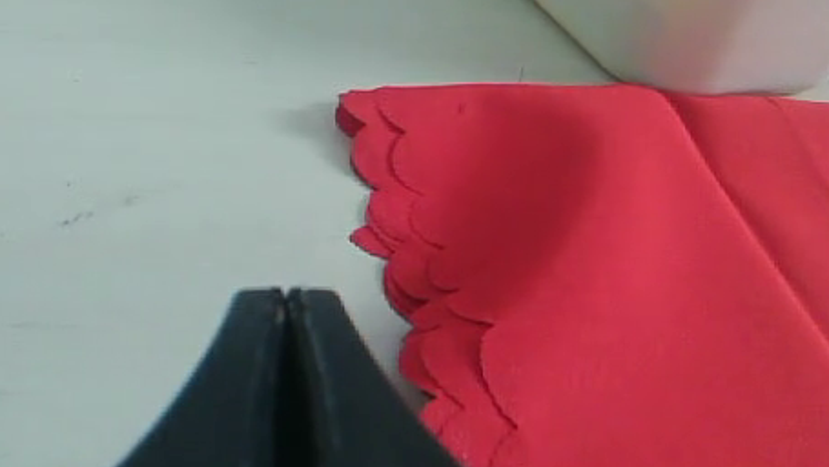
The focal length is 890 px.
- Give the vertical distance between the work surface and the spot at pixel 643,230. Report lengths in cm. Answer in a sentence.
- It's 1.7 centimetres up.
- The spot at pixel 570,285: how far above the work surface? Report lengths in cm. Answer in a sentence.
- Its height is 1.6 centimetres.
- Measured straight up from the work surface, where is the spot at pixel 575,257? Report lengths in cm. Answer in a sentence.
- Its height is 1.7 centimetres.
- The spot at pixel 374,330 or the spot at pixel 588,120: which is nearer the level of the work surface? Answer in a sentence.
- The spot at pixel 374,330 is lower.
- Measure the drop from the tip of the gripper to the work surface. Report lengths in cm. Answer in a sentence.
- I'd estimate 17.0 centimetres.
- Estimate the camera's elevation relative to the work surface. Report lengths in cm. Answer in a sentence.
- It's 26.6 centimetres up.
